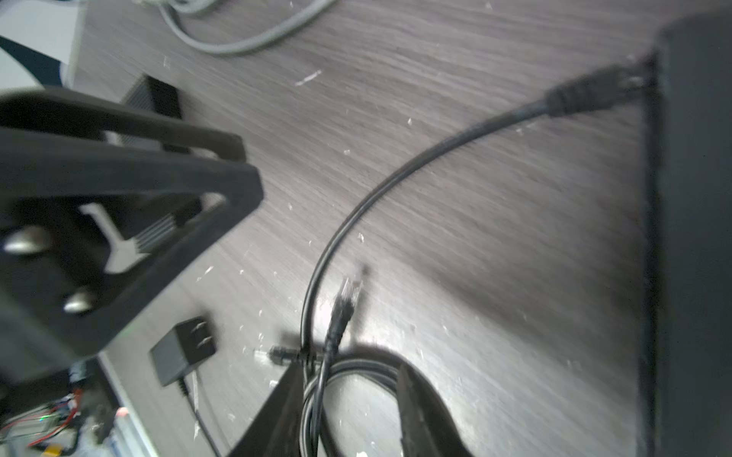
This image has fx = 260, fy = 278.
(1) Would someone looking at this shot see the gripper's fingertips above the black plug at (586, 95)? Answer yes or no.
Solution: No.
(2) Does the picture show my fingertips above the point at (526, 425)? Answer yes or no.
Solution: Yes.
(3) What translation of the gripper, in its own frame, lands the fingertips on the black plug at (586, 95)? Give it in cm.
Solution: You'd move 9.5 cm right, 8.7 cm up and 5.1 cm forward.
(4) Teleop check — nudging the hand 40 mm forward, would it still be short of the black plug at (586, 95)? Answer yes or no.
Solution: yes
